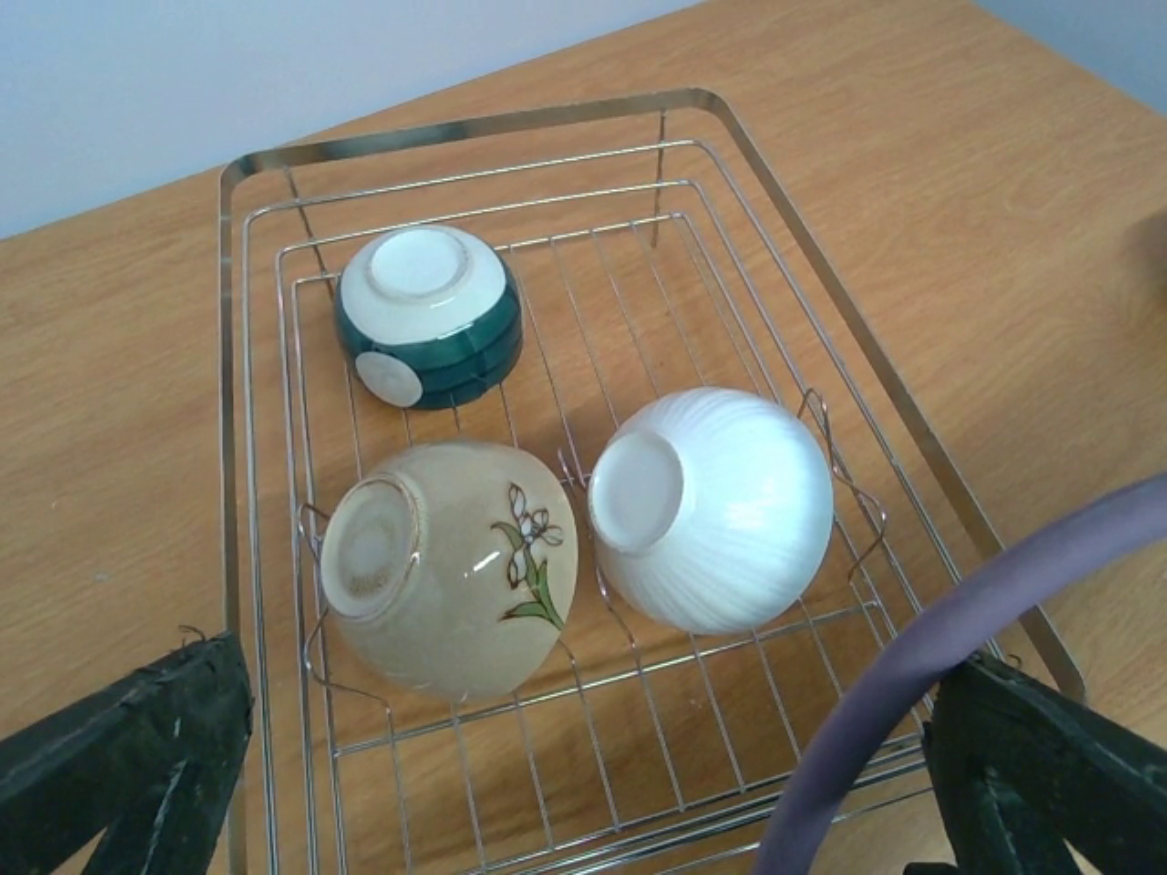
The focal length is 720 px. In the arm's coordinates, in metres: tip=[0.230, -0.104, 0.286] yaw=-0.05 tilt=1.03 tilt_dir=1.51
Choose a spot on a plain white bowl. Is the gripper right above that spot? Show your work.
Plain white bowl: pixel (712, 496)
Going straight down, the gripper lands at: (568, 833)
Gap right in the image ≈ 0.055 m
Gap up in the image ≈ 0.114 m
Image right, in the arm's axes = (cos(yaw), sin(yaw)) = (cos(-0.05), sin(-0.05)) = (0.999, -0.050)
Image up, in the arm's axes = (-sin(yaw), cos(yaw)) = (0.050, 0.999)
Move = gap right * image right + gap up * image up = 0.055 * (0.999, -0.050) + 0.114 * (0.050, 0.999) = (0.061, 0.111) m
New position = tip + move = (0.230, -0.104) + (0.061, 0.111) = (0.291, 0.007) m
Length of the move = sqrt(0.061^2 + 0.111^2) = 0.127 m
Lined up (within 0.02 m)? 0.127 >= 0.02, so no
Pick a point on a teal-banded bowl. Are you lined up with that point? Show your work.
Teal-banded bowl: pixel (427, 310)
Going straight down, the gripper lands at: (568, 833)
Gap right in the image ≈ -0.082 m
Gap up in the image ≈ 0.240 m
Image right, in the arm's axes = (cos(yaw), sin(yaw)) = (cos(-0.05), sin(-0.05)) = (0.999, -0.050)
Image up, in the arm's axes = (-sin(yaw), cos(yaw)) = (0.050, 0.999)
Move = gap right * image right + gap up * image up = -0.082 * (0.999, -0.050) + 0.240 * (0.050, 0.999) = (-0.070, 0.244) m
New position = tip + move = (0.230, -0.104) + (-0.070, 0.244) = (0.160, 0.140) m
Length of the move = sqrt((-0.070)^2 + 0.244^2) = 0.254 m
Lined up (within 0.02 m)? 0.254 >= 0.02, so no
